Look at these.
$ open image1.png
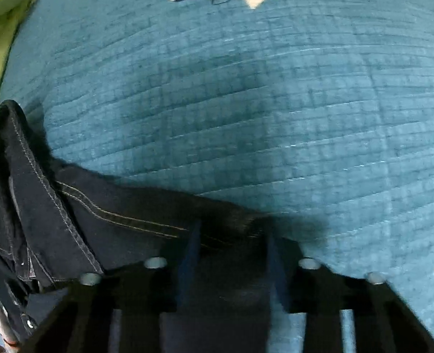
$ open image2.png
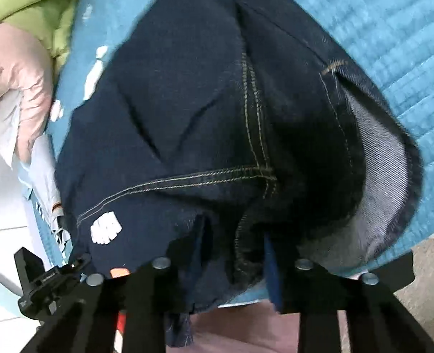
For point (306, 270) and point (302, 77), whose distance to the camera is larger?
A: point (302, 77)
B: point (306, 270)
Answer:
A
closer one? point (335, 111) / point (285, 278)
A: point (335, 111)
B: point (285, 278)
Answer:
B
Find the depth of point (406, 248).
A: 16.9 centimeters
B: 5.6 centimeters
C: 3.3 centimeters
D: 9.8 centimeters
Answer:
D
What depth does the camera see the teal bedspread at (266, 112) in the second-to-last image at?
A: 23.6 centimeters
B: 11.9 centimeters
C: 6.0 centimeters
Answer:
B
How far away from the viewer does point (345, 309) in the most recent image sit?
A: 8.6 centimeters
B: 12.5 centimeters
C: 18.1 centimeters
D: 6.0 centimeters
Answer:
D
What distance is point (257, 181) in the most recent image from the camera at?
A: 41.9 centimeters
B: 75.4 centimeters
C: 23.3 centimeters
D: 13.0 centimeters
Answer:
D
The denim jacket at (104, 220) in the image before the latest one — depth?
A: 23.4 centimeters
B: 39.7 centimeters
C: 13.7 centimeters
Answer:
C
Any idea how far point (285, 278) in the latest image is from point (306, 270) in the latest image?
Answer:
0.9 centimeters.
